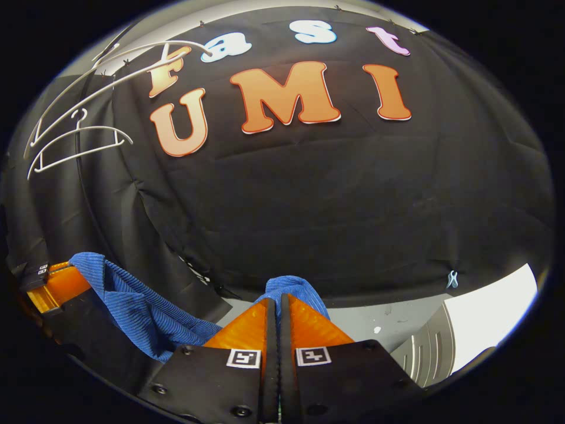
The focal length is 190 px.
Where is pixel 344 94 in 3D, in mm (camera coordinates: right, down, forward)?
(259, -546, 607)

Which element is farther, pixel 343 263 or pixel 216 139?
pixel 343 263

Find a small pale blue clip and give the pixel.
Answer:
[451,279]

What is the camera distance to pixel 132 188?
0.769 meters

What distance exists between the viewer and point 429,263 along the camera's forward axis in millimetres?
931

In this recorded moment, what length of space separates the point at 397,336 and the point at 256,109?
5.544ft

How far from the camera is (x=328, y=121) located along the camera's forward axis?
0.671 metres

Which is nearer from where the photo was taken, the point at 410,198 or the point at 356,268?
the point at 410,198

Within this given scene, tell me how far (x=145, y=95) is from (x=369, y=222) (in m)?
1.303

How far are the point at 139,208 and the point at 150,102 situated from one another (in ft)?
2.096

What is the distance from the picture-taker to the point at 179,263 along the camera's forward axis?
1002 millimetres

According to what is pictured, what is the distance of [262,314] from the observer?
108mm

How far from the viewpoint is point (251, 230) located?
0.899 metres

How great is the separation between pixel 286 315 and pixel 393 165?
848 mm

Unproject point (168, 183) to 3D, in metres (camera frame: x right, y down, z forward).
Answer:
(-0.564, -0.165, 0.808)

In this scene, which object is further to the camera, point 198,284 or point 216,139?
point 198,284

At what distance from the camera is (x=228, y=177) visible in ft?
2.535

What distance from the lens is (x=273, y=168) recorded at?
757mm
